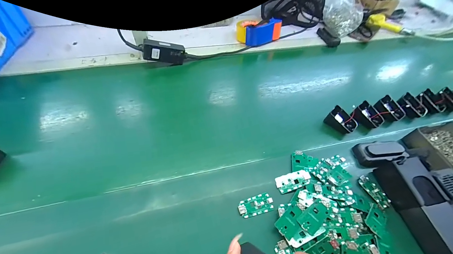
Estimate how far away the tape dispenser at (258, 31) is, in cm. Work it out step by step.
Edge pixels: (236, 34), (280, 31)
Real size ≈ 15.9 cm
Size in pixels = √((280 - 236)² + (34 - 31)²) = 44 px
Focal length ≈ 190 px
Depth = focal length × real size / size in pixels = 190 × 15.9 / 44 = 68.7 cm
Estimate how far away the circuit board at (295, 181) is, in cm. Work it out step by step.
Edge pixels: (276, 187), (310, 174)
Real size ≈ 7.0 cm
Size in pixels = √((310 - 276)² + (187 - 174)²) = 36 px
Depth = focal length × real size / size in pixels = 190 × 7.0 / 36 = 36.9 cm
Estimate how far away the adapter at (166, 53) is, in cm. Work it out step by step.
Edge pixels: (142, 48), (185, 56)
Real size ≈ 12.8 cm
Size in pixels = √((185 - 142)² + (56 - 48)²) = 44 px
Depth = focal length × real size / size in pixels = 190 × 12.8 / 44 = 55.3 cm
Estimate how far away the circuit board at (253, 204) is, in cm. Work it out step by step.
Edge pixels: (238, 211), (272, 199)
Real size ≈ 6.6 cm
Size in pixels = √((272 - 238)² + (211 - 199)²) = 36 px
Depth = focal length × real size / size in pixels = 190 × 6.6 / 36 = 34.8 cm
